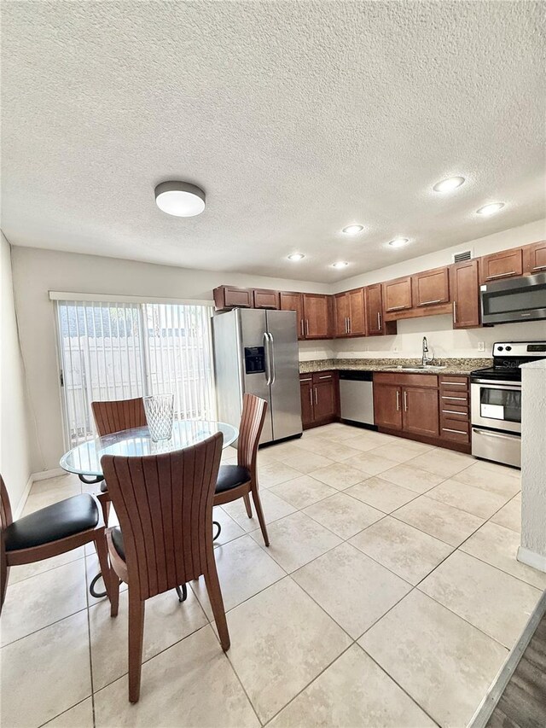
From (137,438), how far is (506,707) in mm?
2193

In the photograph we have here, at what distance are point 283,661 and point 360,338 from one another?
452cm

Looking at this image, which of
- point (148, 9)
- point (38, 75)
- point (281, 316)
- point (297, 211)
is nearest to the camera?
point (148, 9)

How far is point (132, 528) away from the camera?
3.57 ft

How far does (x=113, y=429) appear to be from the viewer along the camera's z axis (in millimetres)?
2484

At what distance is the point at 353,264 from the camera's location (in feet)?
14.3

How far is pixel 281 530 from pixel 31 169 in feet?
9.45

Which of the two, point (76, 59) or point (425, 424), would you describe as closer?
point (76, 59)

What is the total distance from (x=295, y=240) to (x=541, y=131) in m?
2.03

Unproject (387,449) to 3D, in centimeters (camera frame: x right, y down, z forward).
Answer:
(142, 106, 361)

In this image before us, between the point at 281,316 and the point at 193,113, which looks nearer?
the point at 193,113

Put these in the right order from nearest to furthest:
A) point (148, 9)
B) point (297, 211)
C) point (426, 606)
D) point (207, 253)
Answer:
point (148, 9) → point (426, 606) → point (297, 211) → point (207, 253)

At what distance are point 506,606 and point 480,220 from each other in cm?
318

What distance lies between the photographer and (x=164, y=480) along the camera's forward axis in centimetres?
108

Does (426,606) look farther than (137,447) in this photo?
No

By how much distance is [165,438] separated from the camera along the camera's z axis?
6.59 feet

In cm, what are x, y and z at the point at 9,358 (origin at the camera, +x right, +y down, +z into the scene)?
(-241, -5, 266)

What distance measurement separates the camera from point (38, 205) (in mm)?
2240

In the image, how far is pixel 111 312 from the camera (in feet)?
11.6

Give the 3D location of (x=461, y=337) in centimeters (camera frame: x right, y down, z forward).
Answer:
(244, -34, 378)

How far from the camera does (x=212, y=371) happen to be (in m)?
4.28

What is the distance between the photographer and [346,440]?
4.02m

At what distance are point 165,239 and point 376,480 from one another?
10.5ft
